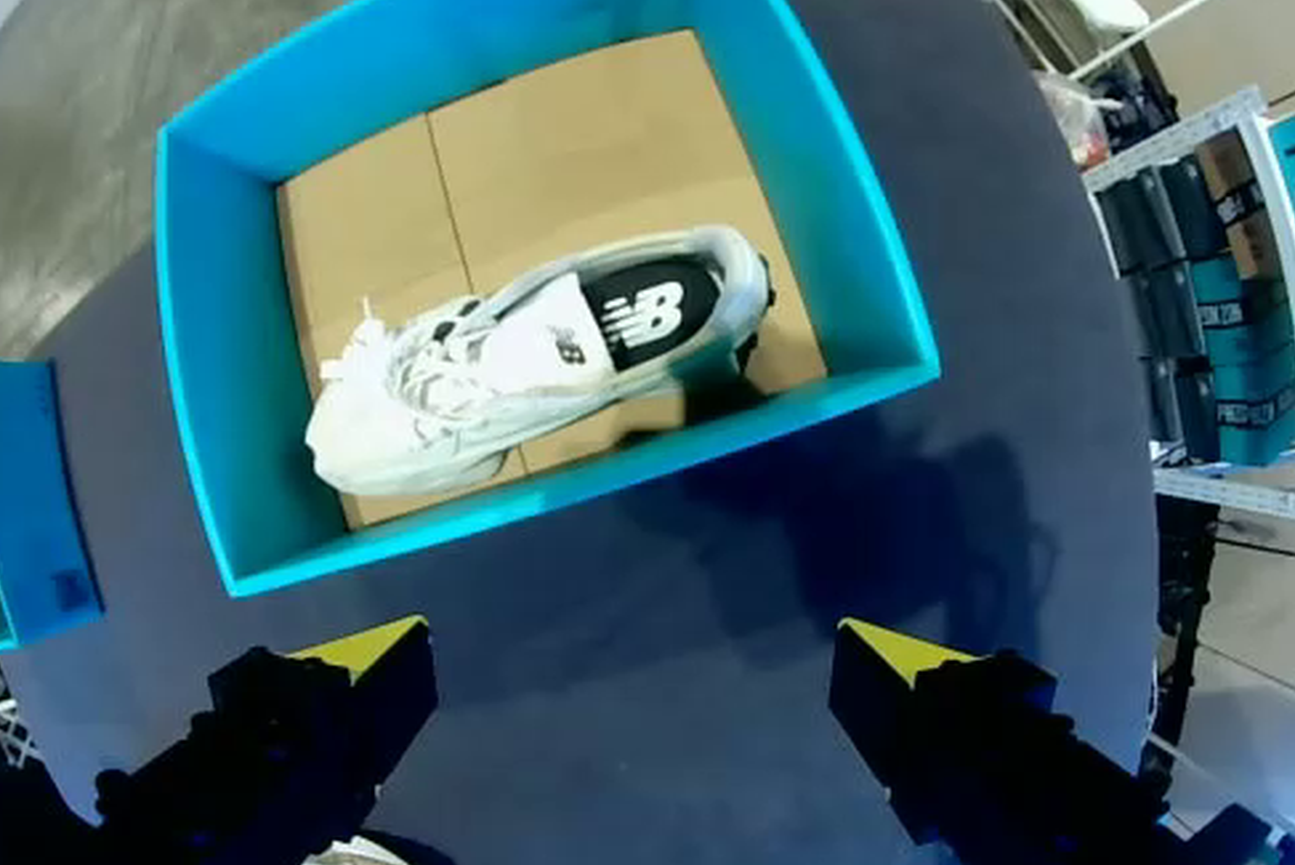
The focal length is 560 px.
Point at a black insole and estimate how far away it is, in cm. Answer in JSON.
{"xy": [647, 304], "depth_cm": 31.4}
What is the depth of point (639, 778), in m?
0.37
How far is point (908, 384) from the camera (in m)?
0.22
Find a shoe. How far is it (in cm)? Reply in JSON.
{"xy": [424, 408], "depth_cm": 27.5}
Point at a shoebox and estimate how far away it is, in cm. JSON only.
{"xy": [453, 35], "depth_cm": 28.4}
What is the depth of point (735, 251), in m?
0.23
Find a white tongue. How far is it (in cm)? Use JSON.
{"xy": [549, 344], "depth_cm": 26.3}
